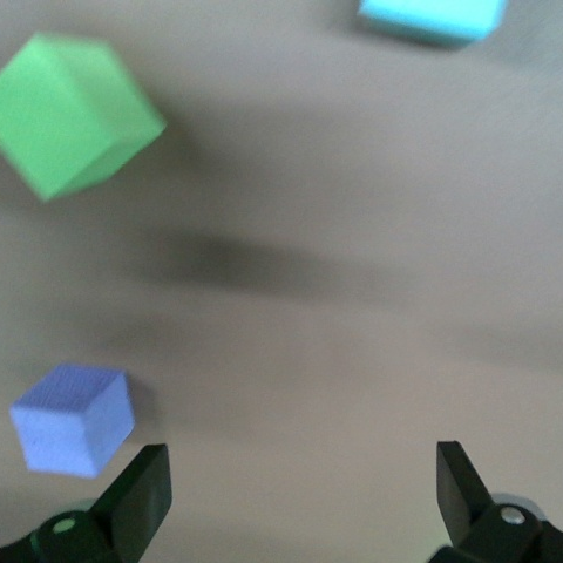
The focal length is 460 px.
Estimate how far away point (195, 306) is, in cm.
34.9
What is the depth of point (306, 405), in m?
0.38
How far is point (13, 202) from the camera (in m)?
0.33
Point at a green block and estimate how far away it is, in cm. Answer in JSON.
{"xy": [65, 110], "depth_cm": 23.8}
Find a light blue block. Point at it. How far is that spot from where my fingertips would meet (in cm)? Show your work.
Where the fingertips would meet: at (304, 448), depth ≈ 16.4 cm
Light blue block: at (72, 421), depth ≈ 32.2 cm
Ahead = object depth - fingertip depth = 32.2 - 16.4 = 15.8 cm
Right of the fingertips ≈ -17.7 cm
Down from the fingertips ≈ 3.9 cm
Distance = √(ahead² + right² + down²) = √(15.8² + (-17.7)² + 3.9²) = 24.0 cm
